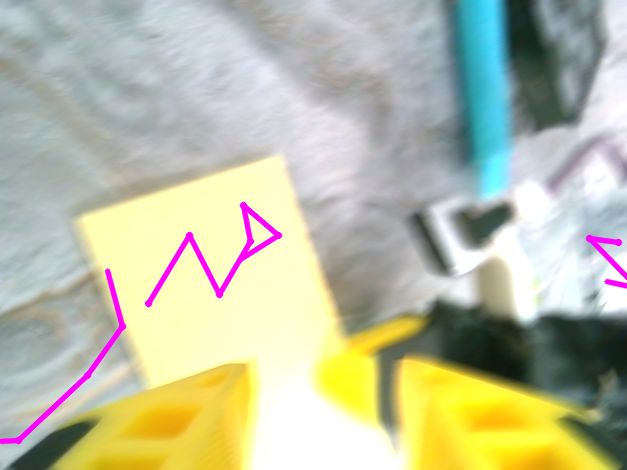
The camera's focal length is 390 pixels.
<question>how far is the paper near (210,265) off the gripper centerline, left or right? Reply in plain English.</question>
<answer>To line the gripper up with the paper near (210,265), it needs to move 2.0 in to the left.</answer>
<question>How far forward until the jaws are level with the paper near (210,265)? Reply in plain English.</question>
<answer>The approach-axis offset between the TCP and the paper near (210,265) is 3.3 in.</answer>
